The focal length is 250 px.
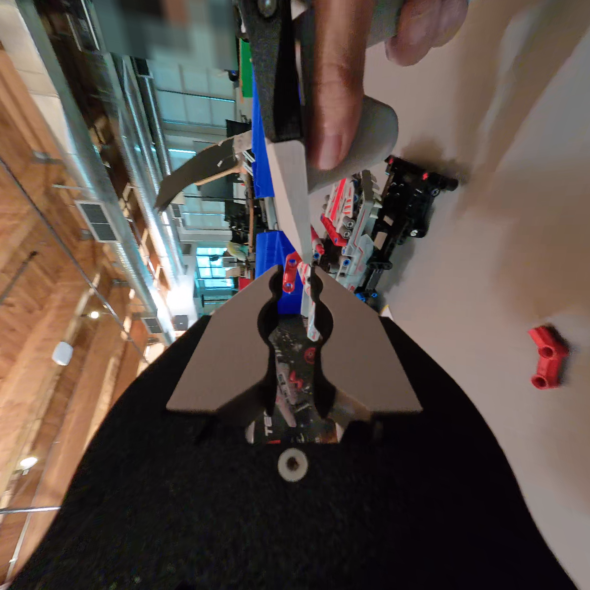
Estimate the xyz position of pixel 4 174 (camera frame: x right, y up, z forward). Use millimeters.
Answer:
(-3275, 1360, 2790)

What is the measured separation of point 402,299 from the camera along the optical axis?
0.234 m

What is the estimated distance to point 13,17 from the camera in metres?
2.062

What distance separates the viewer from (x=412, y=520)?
0.141 feet

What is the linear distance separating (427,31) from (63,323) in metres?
4.456

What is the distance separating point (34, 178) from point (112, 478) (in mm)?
4533

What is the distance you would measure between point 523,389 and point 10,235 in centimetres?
382.6

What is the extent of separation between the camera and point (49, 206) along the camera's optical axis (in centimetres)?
340.8

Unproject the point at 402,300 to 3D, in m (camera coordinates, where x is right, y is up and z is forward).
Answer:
(0.102, -0.005, 0.235)

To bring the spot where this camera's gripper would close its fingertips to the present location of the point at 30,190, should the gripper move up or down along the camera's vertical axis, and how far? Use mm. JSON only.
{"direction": "up", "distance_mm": 1202}

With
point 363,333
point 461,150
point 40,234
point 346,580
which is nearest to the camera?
point 346,580

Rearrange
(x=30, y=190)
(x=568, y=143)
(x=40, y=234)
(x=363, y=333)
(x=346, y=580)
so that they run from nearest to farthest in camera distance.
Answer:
(x=346, y=580) < (x=363, y=333) < (x=568, y=143) < (x=30, y=190) < (x=40, y=234)

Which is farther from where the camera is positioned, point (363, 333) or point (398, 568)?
point (363, 333)

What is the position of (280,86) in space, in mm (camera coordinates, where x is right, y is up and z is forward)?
(-5, 74, 88)

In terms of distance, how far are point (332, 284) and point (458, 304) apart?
114 millimetres

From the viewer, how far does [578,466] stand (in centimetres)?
11.5

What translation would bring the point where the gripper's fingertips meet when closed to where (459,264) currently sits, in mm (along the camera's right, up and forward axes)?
(114, 7, 19)

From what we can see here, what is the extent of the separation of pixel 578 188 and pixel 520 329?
71 mm

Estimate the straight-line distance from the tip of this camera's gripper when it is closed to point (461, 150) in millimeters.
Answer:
141

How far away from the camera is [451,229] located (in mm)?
178

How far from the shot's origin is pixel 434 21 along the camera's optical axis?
98mm

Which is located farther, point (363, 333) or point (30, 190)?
point (30, 190)

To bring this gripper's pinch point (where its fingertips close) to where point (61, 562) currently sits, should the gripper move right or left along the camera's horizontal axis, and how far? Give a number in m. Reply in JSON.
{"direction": "left", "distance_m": 0.038}

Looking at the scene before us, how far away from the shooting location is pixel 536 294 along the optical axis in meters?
0.129

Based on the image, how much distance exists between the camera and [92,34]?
11.589 feet

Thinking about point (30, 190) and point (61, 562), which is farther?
point (30, 190)

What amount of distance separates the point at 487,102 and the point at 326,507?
0.217 meters
